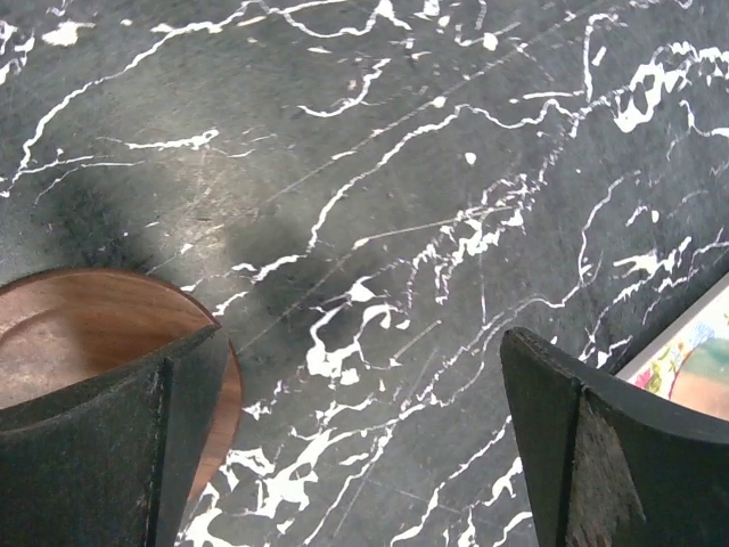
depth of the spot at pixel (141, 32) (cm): 15.3
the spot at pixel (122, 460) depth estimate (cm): 9.2
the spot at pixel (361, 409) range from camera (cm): 20.1
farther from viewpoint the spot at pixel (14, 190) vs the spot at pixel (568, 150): spot at pixel (568, 150)
